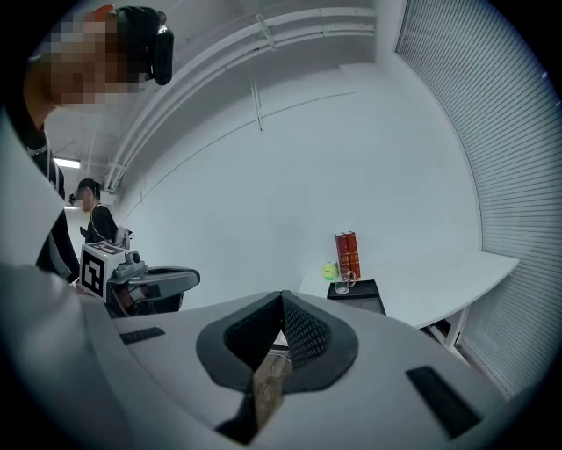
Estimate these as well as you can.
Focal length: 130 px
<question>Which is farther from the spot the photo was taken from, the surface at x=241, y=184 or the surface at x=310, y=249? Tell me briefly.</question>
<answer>The surface at x=241, y=184 is the farther one.</answer>
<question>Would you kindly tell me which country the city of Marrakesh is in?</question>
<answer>Marrakesh is in Morocco.</answer>
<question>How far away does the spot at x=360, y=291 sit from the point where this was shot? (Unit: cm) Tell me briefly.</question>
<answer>Approximately 50.1 cm.</answer>
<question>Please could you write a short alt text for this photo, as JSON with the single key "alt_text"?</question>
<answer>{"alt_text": "Fisheye view past a gripper into a white-walled room, with a pale work surface and a few small items on the right."}</answer>
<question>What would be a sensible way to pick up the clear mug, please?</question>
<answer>Grip it gently by its handle or around its sides and keep it upright, as it may be breakable.</answer>
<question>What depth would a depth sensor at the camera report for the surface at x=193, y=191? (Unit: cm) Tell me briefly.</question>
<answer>I'd say 124.2 cm.</answer>
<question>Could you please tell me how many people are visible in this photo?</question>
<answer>Two people are visible, both on the left side.</answer>
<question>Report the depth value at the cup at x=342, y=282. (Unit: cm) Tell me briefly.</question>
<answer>Roughly 57.4 cm.</answer>
